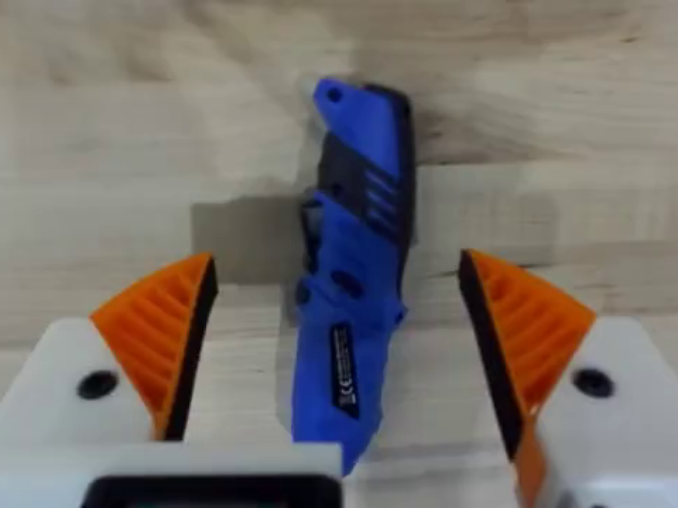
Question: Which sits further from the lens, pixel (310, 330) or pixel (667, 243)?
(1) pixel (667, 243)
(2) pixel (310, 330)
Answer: 1

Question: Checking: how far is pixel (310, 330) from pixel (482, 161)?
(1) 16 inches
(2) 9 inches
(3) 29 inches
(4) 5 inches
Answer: 4

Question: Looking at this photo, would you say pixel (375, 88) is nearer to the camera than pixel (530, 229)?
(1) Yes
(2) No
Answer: 1

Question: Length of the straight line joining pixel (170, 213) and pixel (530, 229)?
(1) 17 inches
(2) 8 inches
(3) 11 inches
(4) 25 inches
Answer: 2

